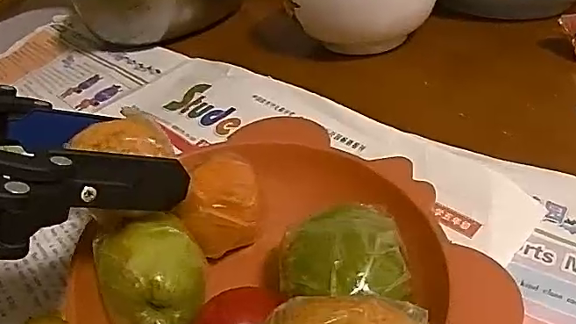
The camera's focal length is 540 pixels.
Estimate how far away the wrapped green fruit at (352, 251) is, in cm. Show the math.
Physical span ≈ 4.2 cm
Edges: (278, 249), (406, 253)
Span in pixels = √((406 - 278)² + (253 - 249)²) = 128 px
Distance from the camera = focal length × physical span / span in pixels = 540 × 4.2 / 128 = 17.7 cm
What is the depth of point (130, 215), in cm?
18.6
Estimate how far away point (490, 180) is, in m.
0.23
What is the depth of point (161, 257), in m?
0.18
